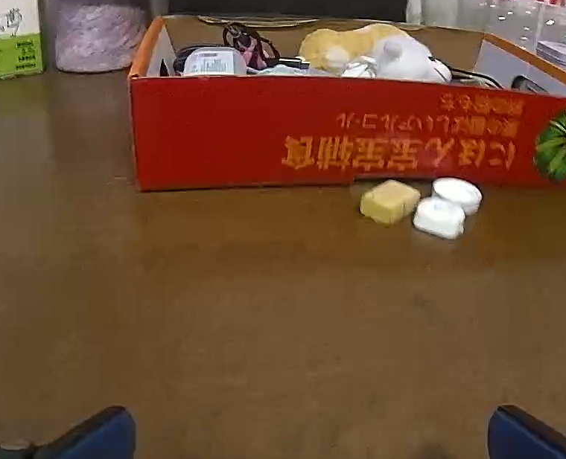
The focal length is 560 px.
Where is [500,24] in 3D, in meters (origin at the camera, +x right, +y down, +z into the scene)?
(0.263, -0.258, 0.621)

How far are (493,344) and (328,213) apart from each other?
0.123m

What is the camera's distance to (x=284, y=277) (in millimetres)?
255

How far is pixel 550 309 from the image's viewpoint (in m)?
0.242

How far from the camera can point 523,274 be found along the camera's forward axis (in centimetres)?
26.7

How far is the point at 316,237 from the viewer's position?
287mm

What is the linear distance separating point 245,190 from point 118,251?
8.9 centimetres

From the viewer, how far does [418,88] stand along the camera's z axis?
1.007 ft

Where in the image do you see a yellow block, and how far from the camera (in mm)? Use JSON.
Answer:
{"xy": [390, 202], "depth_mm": 302}

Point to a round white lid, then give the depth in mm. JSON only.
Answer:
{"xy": [457, 195], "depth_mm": 318}

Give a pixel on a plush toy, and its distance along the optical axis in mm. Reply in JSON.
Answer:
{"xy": [377, 52], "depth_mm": 424}

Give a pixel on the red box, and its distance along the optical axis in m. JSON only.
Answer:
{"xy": [370, 141], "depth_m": 0.323}

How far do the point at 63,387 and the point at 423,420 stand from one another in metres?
0.132

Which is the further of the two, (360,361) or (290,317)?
(290,317)

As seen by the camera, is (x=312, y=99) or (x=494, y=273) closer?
(x=494, y=273)

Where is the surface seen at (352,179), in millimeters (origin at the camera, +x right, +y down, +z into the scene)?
(42, -31, 337)

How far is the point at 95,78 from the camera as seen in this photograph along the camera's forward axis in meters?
0.548

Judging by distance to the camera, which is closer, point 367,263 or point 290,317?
point 290,317

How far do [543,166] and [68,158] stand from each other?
326 mm

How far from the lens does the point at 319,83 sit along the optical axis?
29.9 centimetres

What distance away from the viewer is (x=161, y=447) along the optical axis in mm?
171
